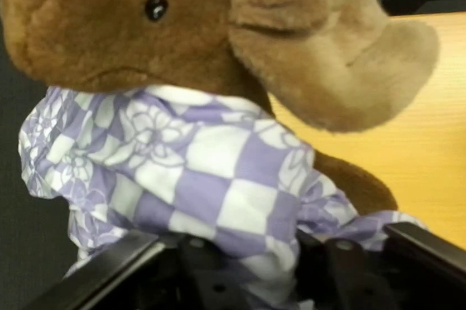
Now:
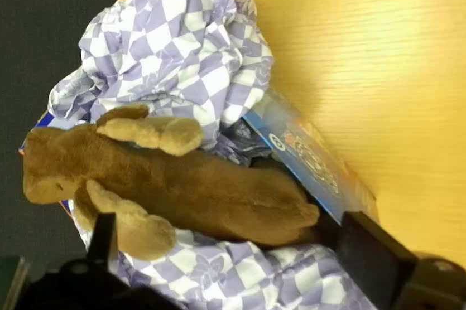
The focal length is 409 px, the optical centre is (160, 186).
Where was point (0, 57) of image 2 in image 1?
out of view
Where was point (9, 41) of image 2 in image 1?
out of view
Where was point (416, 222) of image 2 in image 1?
out of view
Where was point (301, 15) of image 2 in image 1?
hidden
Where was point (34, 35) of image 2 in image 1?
out of view
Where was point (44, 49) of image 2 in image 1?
out of view
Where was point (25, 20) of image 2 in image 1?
out of view
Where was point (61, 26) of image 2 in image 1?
out of view
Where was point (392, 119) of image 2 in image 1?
hidden
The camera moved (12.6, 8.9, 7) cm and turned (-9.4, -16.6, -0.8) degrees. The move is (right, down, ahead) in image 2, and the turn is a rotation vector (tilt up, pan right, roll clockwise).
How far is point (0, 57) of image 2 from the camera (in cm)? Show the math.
In image 1: out of view, so can't triangulate
Depth by eye ≈ 159.1 cm
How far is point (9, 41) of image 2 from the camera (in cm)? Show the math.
In image 1: out of view, so can't triangulate
Depth by eye ≈ 155.9 cm
